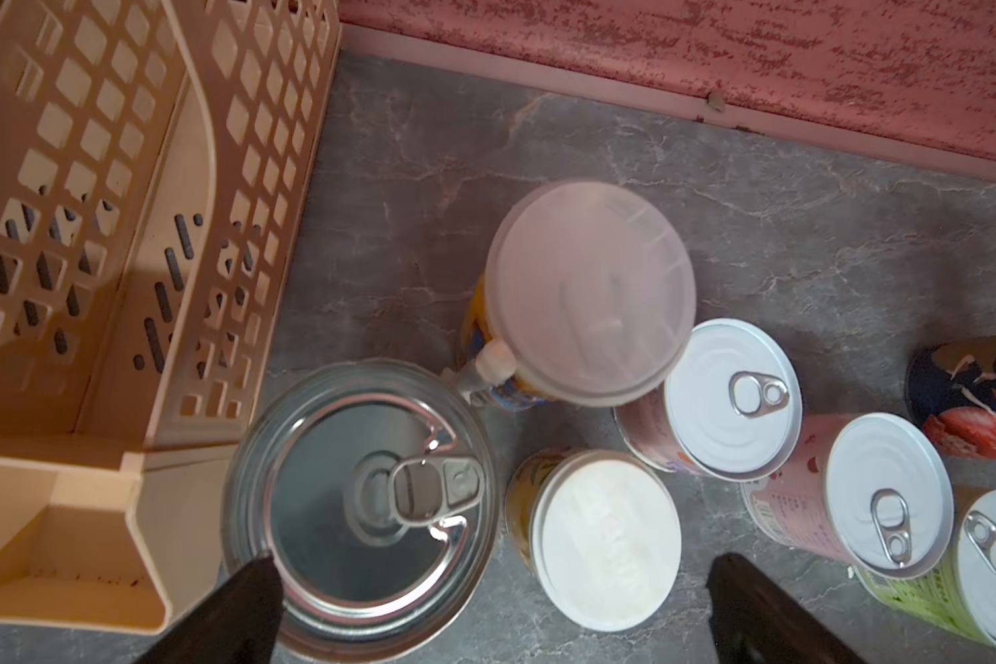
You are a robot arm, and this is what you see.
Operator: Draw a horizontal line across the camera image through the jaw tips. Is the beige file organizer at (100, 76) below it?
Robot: no
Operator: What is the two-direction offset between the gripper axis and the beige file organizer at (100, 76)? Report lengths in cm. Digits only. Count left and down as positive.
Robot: [18.3, -9.2]
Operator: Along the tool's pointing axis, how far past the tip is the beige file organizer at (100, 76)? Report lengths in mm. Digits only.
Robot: 171
